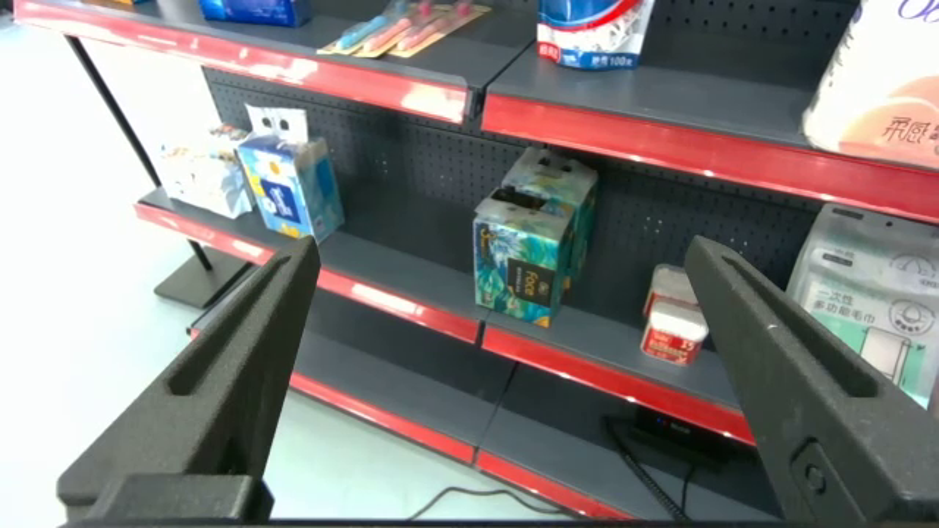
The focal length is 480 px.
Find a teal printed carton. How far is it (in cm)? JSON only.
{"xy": [520, 228], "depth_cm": 67.6}
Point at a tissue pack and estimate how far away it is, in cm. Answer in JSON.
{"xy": [549, 176], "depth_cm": 76.2}
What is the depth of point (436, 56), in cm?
58.8
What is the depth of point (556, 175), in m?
0.766
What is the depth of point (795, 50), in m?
0.591
